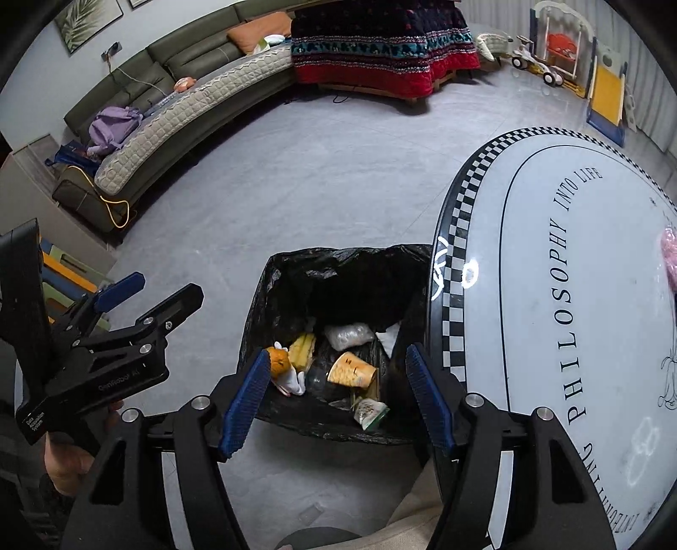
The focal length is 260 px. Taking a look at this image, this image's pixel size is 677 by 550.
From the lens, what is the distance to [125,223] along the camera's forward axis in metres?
1.056

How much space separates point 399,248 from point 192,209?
1039 mm

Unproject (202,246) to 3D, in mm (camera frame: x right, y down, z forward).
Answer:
(-533, -153, 912)

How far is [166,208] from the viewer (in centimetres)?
113.5

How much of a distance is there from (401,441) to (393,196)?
739 mm

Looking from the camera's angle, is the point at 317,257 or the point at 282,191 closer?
the point at 317,257

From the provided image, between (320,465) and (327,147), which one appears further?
(327,147)

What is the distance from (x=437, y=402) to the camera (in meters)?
0.076

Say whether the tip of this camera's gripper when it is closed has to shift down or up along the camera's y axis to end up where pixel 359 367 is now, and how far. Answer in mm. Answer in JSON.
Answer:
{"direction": "down", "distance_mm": 134}

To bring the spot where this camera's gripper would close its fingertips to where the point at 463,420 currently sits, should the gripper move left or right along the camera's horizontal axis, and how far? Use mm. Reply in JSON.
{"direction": "right", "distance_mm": 39}

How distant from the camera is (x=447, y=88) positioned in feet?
3.940

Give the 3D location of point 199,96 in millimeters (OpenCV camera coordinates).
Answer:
(-726, -988, 945)

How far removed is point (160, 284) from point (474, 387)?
1092 mm

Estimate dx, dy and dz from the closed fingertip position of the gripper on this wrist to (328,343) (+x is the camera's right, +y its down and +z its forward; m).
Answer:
(-0.023, 0.099, 0.466)

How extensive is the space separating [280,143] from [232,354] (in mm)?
1023

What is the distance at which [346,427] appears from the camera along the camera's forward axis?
350 mm

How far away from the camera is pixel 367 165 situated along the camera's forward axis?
3.040 ft

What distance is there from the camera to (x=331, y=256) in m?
0.474

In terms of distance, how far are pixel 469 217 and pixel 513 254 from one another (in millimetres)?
58

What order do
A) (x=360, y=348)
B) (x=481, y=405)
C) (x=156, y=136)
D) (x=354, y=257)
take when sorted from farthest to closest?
(x=156, y=136), (x=360, y=348), (x=354, y=257), (x=481, y=405)

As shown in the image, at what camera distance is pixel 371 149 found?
0.970 metres

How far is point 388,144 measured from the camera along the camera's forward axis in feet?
3.184

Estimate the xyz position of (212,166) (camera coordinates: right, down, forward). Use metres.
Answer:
(-0.695, -0.657, 1.206)

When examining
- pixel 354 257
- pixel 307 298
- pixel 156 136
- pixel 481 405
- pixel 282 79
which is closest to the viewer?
pixel 481 405

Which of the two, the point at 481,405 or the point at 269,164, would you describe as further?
the point at 269,164

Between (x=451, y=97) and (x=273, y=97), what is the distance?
119.8 cm

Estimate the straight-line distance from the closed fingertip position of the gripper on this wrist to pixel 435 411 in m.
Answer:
0.061
